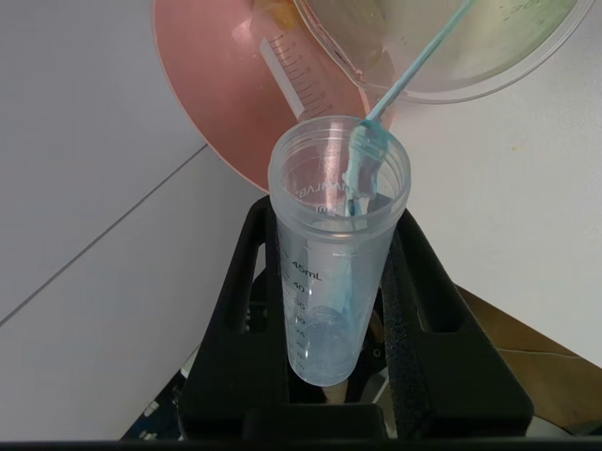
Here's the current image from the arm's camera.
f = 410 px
[request] Say the depth of the blue tube seen at x=333, y=250. Report lengths in cm. Tell me briefly.
[reply] 10.1 centimetres, roughly.
[request] What's the range from the camera to point x=511, y=335? Report lengths in cm. Tell me briefly.
[reply] Approximately 177.2 centimetres.
[request] Give the depth of point x=31, y=179 relative to the camera. Report lengths in cm. Tell me briefly.
[reply] Point x=31, y=179 sits about 27.9 centimetres away.
[request] Point x=328, y=100 is how far from the camera? Report lengths in cm. Tell me briefly.
[reply] 23.2 centimetres or so.
